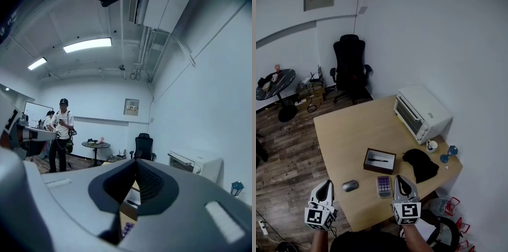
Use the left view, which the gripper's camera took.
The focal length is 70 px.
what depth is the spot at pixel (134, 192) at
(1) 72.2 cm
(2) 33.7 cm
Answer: 2
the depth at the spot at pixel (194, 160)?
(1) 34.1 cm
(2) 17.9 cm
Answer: 1
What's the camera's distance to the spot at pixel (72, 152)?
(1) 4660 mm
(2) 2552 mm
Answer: 2
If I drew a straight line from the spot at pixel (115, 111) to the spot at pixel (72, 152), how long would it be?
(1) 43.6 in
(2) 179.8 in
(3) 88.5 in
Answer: 3
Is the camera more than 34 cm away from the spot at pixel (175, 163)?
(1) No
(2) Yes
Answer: 2
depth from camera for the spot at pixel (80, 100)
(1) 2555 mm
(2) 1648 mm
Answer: 1
